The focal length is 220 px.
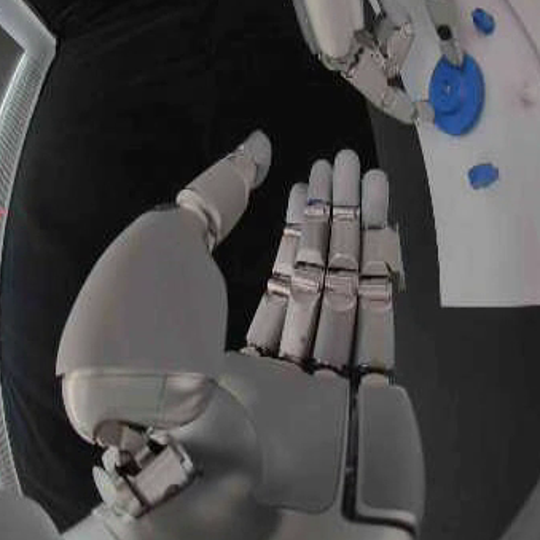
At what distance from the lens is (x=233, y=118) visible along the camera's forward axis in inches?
24.00

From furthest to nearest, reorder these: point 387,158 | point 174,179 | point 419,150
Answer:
point 174,179 → point 387,158 → point 419,150

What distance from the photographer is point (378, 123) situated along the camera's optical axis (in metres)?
0.32

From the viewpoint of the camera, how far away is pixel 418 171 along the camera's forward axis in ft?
0.76

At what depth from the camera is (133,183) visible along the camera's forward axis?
2.008 feet

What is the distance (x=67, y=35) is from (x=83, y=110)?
82.9 cm

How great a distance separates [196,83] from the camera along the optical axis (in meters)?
0.62

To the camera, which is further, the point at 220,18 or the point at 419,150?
the point at 220,18

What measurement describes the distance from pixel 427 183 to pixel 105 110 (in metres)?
1.07

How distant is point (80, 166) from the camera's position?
0.61m

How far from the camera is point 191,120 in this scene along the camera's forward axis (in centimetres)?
62.2

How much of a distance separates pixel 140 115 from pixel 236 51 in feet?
1.37

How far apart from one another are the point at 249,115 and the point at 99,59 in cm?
91.6

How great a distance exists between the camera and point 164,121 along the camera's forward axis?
0.62 meters

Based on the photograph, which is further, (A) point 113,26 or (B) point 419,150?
(A) point 113,26

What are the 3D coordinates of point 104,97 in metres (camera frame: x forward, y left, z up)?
(0.635, 0.722, 0.596)

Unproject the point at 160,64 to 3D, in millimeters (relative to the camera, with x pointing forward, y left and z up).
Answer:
(633, 433, 667)
